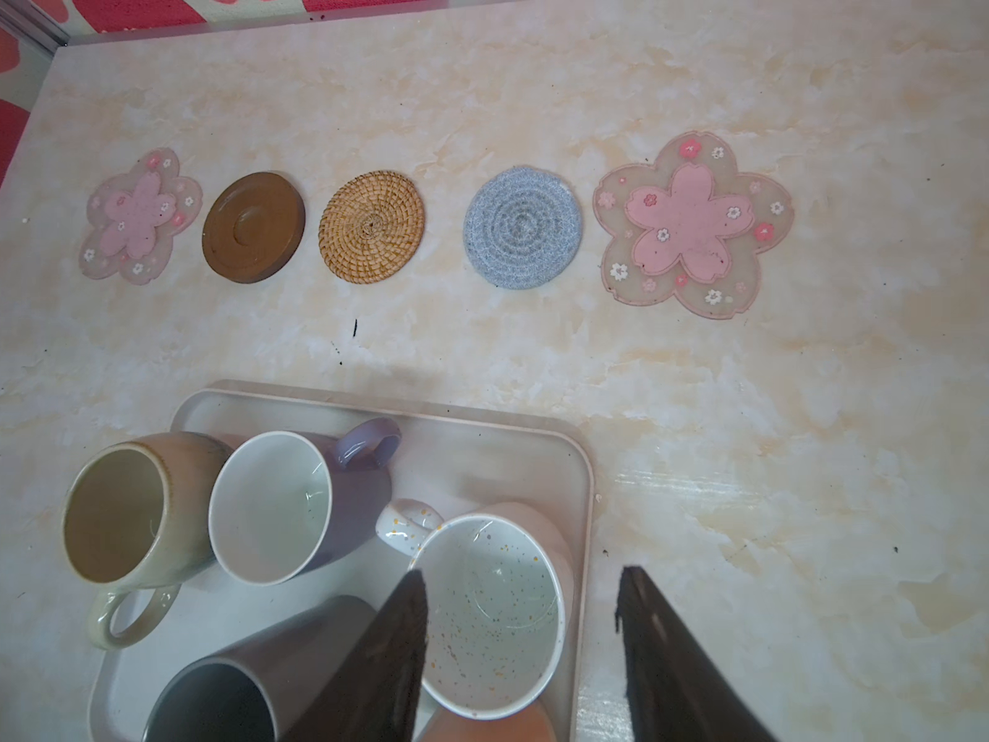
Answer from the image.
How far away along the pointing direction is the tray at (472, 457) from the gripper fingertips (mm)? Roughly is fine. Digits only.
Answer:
197
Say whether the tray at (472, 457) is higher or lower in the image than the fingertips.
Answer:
higher
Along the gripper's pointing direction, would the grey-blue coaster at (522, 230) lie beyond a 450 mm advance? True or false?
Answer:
false
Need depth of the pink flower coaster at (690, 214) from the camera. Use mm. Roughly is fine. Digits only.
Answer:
339
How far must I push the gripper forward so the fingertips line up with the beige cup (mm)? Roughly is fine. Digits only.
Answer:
165
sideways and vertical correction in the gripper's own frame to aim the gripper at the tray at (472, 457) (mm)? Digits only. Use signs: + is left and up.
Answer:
(36, -127)
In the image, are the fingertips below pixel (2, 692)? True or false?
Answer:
false
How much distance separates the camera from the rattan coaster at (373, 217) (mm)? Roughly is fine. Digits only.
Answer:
394
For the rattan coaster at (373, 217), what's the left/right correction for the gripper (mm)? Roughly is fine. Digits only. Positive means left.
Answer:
136
